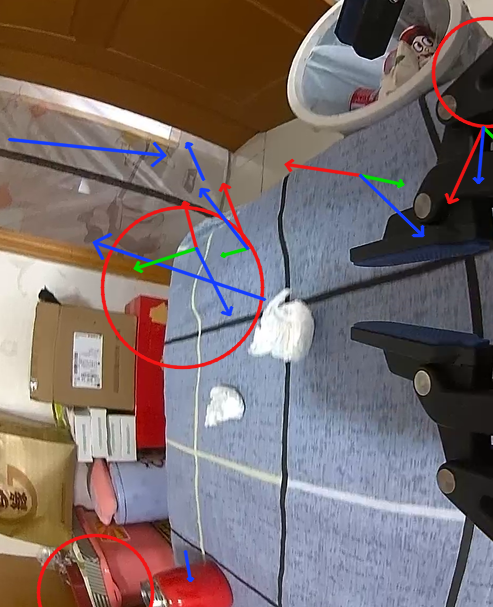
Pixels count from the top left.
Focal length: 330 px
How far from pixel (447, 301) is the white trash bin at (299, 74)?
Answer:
roughly 34.5 cm
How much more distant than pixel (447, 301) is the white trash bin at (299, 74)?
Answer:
by 17.3 cm
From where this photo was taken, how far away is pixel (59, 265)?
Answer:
I'd estimate 84.5 cm.
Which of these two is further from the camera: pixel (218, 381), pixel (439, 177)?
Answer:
My answer is pixel (218, 381).
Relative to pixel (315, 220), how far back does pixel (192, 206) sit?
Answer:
Just about 119.0 cm.
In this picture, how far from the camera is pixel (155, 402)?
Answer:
Looks like 77.6 cm.
